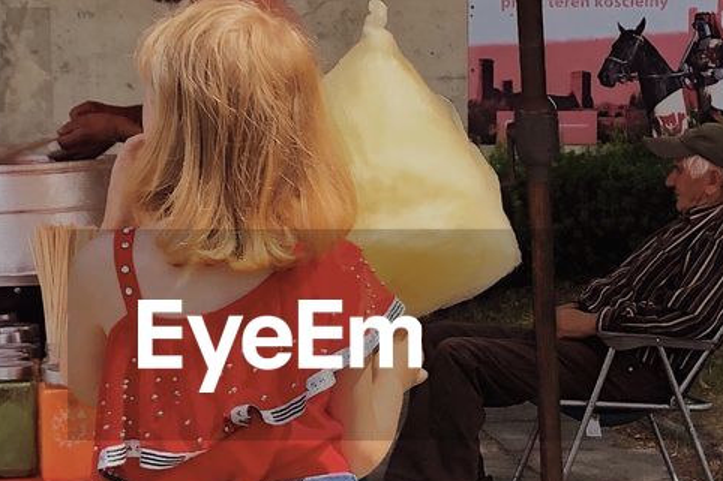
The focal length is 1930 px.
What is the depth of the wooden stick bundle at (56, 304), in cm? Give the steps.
Edge pixels: (85, 225), (56, 382)
Actual size ≈ 31.1 cm
Size in pixels = √((85 - 56)² + (382 - 225)²) = 160 px
Depth = focal length · actual size / size in pixels = 1930 · 31.1 / 160 = 375.1 cm
